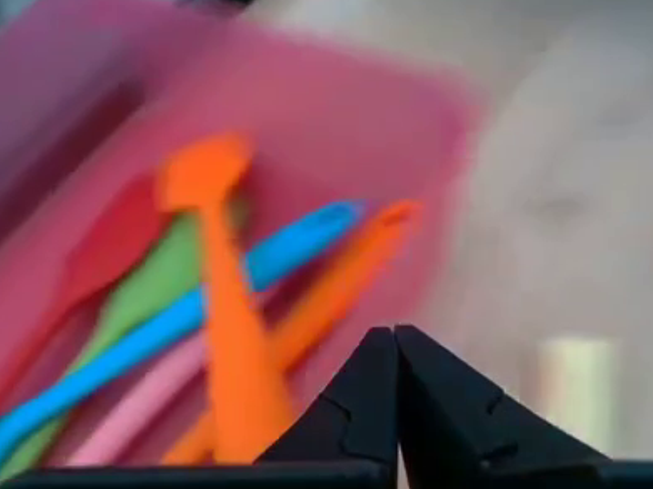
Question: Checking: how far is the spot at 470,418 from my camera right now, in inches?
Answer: The camera is 2.6 in from the spot at 470,418.

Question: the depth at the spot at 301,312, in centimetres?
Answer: Around 17.9 cm.

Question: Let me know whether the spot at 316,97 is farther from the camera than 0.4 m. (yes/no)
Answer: No.

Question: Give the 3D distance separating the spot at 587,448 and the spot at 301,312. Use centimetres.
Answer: Approximately 12.5 cm.

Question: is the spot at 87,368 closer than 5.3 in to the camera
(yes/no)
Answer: No.

